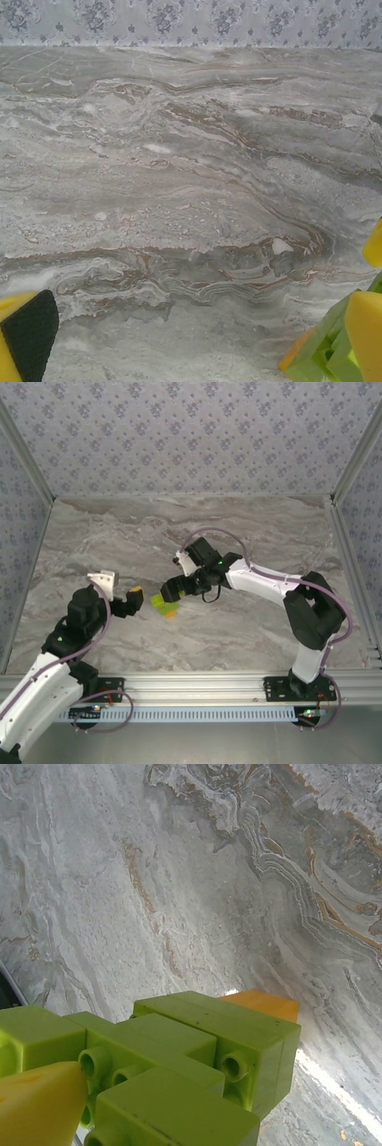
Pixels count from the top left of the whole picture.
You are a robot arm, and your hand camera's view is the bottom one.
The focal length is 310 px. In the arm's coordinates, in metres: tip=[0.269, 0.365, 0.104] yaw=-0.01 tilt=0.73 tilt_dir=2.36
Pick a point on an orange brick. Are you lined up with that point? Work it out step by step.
Orange brick: pixel (263, 1001)
Going straight down, the gripper lands at: (239, 1072)
Offset right in the picture ≈ -0.030 m (as if seen from straight overhead; perspective puts the point's pixel right of the landing spot)
Offset up in the picture ≈ 0.013 m
Picture right, in the arm's axes = (cos(yaw), sin(yaw)) = (cos(-0.01), sin(-0.01)) = (1.000, -0.010)
Picture up, in the arm's axes = (-sin(yaw), cos(yaw)) = (0.010, 1.000)
Move = offset right * picture right + offset up * picture up = -0.030 * (1.000, -0.010) + 0.013 * (0.010, 1.000) = (-0.030, 0.013) m
Goal = tip + move = (0.269, 0.365) + (-0.030, 0.013) = (0.239, 0.378) m
Length of the move = sqrt((-0.030)^2 + 0.013^2) = 0.033 m
Lined up (within 0.02 m)? 0.033 >= 0.02, so no
